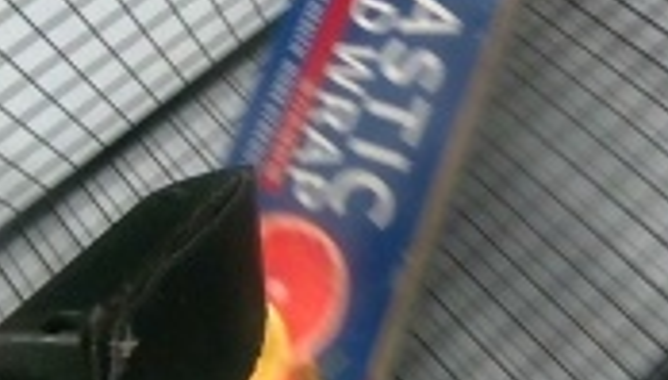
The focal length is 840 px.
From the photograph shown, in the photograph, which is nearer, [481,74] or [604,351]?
[481,74]

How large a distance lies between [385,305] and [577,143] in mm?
124

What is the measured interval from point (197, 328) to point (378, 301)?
112mm

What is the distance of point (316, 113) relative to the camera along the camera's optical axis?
203 millimetres

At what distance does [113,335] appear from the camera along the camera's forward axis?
69 mm

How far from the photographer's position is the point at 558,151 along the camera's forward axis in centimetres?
28.1

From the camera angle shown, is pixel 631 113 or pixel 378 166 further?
pixel 631 113

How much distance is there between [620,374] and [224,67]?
0.186 metres

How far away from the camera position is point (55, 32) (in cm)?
35.5

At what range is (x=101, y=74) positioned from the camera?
0.341m

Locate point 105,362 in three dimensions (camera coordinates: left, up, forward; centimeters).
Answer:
(1.7, -1.3, 6.8)

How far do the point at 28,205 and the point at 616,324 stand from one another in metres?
0.213

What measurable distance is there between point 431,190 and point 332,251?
0.088ft

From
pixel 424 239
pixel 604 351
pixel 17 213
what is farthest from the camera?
pixel 17 213

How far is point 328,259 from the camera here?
0.195 metres

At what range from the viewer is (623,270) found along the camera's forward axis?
258 millimetres

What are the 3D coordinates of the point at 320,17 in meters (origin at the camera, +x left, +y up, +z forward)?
(0.002, 0.042, 0.209)

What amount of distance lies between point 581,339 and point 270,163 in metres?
0.117

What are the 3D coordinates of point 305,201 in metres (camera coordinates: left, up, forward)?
(0.006, -0.003, 0.199)

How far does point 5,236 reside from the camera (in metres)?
0.324

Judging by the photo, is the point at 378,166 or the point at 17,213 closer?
the point at 378,166

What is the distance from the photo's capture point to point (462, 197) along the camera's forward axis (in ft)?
0.930

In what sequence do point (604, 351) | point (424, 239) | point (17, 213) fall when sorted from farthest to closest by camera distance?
point (17, 213) → point (604, 351) → point (424, 239)
